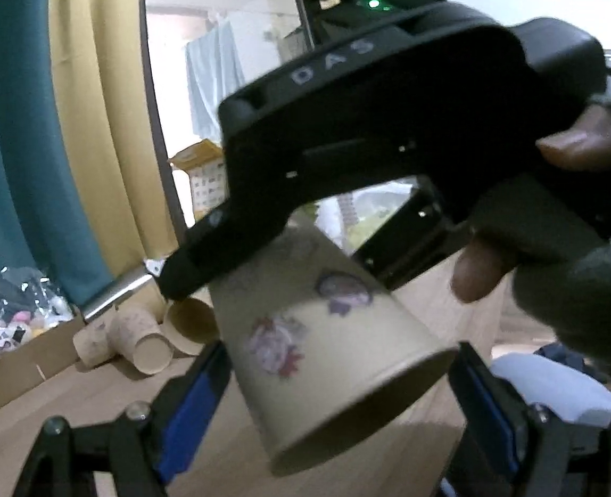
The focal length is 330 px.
**Question:** distance from camera to the tan paper cup at [323, 343] (centimetres)?
**Answer:** That's 7.9 cm.

**Question:** distance from camera to the surface at [118, 296] (centimetres)?
**Answer:** That's 48.5 cm.

**Question:** distance from camera to the surface at [108, 108] (centimetres)?
**Answer:** That's 47.6 cm.

**Question:** distance from camera to the surface at [99, 330] (centimetres)?
**Answer:** That's 37.1 cm.

**Question:** distance from camera to the surface at [422, 444] (centimetres)?
**Answer:** That's 17.1 cm.

**Question:** distance from camera to the surface at [370, 230] (centimetres)?
**Answer:** That's 49.9 cm.

**Question:** What is the depth value of the surface at [594, 252] (centimetres)?
**Answer:** That's 6.4 cm.

